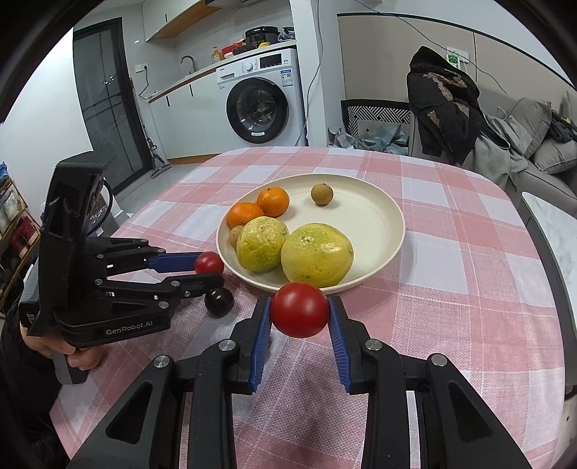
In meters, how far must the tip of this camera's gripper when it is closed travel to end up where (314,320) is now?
0.02

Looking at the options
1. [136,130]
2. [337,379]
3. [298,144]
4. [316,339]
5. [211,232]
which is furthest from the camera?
[136,130]

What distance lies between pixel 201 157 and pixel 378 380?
224.2 cm

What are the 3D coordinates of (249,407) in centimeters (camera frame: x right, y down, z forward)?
(-3.4, 10.9, 12.2)

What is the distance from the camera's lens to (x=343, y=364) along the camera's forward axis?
0.07 meters

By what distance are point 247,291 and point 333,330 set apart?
11.9cm

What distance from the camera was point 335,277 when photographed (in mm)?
157

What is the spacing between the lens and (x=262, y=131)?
1.29 meters

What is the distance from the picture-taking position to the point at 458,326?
14.2 centimetres

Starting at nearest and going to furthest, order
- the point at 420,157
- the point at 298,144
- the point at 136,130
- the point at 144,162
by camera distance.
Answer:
the point at 420,157 → the point at 298,144 → the point at 136,130 → the point at 144,162

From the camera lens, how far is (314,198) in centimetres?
26.9

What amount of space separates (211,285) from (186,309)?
0.146 ft

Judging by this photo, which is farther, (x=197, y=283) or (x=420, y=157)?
(x=420, y=157)

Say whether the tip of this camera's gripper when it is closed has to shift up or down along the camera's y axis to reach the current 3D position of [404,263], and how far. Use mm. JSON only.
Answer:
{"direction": "up", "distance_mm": 22}

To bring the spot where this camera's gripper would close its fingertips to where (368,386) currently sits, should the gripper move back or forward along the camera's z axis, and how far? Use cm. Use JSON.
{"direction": "back", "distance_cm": 6.6}

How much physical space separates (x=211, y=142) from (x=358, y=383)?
6.712ft

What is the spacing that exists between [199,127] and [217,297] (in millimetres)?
2000

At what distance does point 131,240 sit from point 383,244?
0.26 m

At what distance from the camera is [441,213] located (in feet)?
0.82

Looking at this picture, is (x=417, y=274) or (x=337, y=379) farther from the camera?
(x=417, y=274)

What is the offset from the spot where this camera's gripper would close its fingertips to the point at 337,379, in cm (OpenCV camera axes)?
(2.6, 5.4, 0.3)

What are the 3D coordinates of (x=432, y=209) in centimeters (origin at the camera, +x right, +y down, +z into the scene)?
(18.2, -5.3, 25.7)

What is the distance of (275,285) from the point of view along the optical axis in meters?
0.19

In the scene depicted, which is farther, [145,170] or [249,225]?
[145,170]

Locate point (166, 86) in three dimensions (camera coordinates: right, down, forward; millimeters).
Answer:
(-1527, -1888, 1690)

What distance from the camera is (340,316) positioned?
9.6cm

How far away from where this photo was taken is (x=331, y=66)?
1.08 meters
